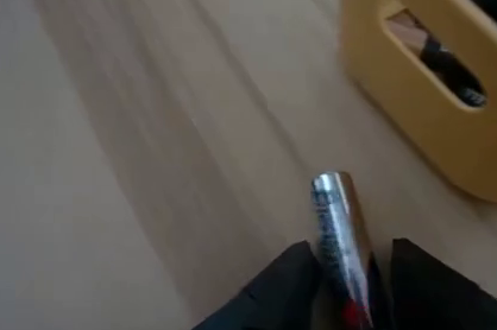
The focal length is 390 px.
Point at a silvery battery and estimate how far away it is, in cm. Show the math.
Position in the image: (345, 243)
Edges: (324, 274), (374, 261)
Size in the image = sqrt((374 - 324)^2 + (274 - 261)^2) = 52 px
True size ≈ 1.3 cm
Distance from the camera = focal length * true size / size in the image = 390 * 1.3 / 52 = 9.8 cm
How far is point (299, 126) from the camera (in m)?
0.116
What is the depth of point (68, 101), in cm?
11.4
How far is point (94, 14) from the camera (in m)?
0.124
